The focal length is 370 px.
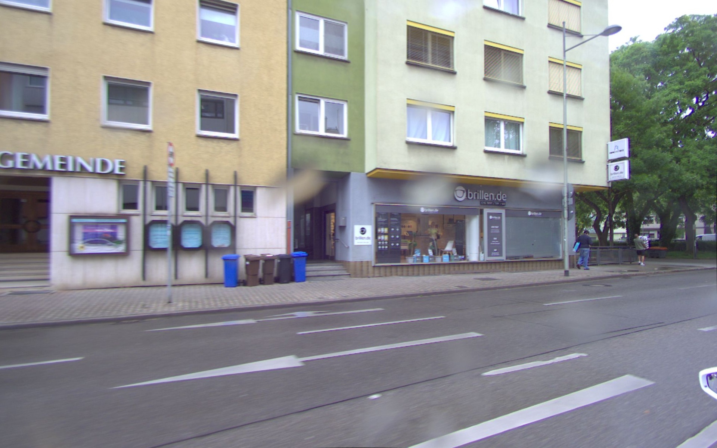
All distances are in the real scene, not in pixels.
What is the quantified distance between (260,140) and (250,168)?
100cm

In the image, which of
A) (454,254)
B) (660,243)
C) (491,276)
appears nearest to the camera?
(491,276)

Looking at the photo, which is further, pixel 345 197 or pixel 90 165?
pixel 345 197

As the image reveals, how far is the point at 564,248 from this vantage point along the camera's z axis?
14.7m

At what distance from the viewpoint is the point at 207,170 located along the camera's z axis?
38.4 feet

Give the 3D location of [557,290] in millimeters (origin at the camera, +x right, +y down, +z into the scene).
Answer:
(5636, 1746, 10540)

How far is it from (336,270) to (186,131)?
21.6 feet

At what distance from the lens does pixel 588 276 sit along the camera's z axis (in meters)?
14.3

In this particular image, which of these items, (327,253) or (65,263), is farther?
(327,253)

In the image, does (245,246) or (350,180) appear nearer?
(245,246)

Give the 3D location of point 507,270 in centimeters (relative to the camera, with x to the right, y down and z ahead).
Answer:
(618, 179, 1550)

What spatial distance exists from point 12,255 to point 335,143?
11.2 metres

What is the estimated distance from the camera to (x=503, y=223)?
16599mm

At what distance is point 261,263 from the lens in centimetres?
1167

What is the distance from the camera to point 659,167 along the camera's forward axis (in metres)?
20.6

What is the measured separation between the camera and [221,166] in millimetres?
11854

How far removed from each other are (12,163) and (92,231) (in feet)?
8.14

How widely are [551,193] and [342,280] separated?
1163cm

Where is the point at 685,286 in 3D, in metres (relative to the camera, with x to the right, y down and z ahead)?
(9.43, 1.68, 10.70)

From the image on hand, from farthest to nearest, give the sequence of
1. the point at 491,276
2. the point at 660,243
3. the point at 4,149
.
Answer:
the point at 660,243, the point at 491,276, the point at 4,149

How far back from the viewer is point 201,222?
1143cm

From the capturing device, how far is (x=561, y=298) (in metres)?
8.89

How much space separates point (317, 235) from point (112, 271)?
8716mm
